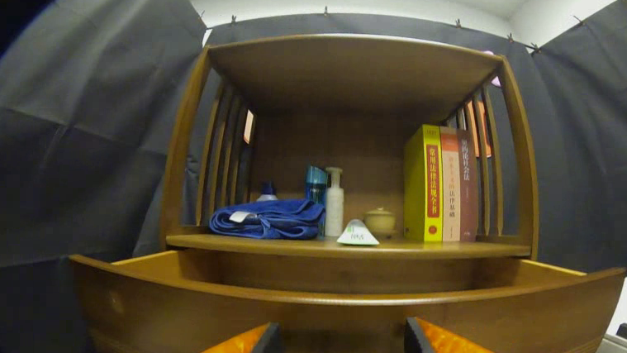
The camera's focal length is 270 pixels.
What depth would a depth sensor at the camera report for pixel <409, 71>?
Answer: about 20.1 inches
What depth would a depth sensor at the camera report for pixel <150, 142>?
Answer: about 39.1 inches
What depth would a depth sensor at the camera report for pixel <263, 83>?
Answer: about 24.0 inches
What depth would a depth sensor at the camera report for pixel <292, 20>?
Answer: about 53.2 inches
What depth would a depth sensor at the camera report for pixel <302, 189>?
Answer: about 30.7 inches
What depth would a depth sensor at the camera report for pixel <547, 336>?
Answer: about 4.6 inches
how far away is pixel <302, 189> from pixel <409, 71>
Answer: about 18.3 inches
